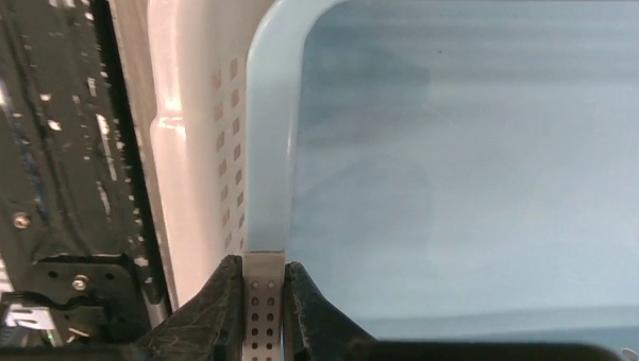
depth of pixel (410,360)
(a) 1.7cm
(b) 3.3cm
(b)
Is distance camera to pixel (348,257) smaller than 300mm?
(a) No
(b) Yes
(b)
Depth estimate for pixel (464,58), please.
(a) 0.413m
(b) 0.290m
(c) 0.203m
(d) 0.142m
(c)
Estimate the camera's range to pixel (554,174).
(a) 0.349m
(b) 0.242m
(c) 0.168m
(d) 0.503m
(b)
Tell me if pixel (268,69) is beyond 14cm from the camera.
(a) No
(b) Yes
(a)
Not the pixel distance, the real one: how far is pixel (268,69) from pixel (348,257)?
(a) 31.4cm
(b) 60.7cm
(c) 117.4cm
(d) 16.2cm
(d)
